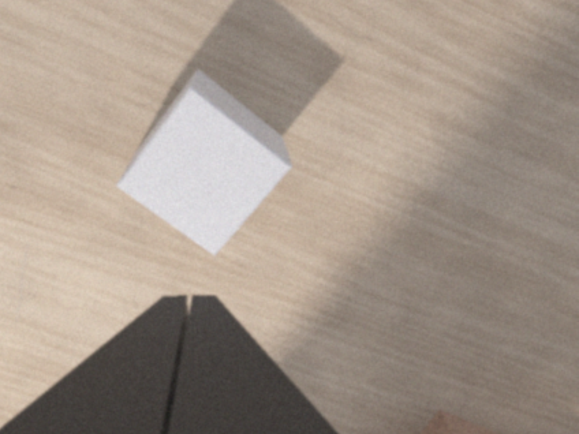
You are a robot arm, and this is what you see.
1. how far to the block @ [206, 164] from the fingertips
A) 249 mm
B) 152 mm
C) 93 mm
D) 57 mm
C
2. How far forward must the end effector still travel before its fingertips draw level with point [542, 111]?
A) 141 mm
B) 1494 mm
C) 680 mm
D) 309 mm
A
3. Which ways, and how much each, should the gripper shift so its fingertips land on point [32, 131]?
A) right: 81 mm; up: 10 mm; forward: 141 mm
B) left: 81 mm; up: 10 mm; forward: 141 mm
B
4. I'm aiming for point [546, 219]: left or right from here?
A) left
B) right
B
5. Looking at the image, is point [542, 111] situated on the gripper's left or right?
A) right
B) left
A
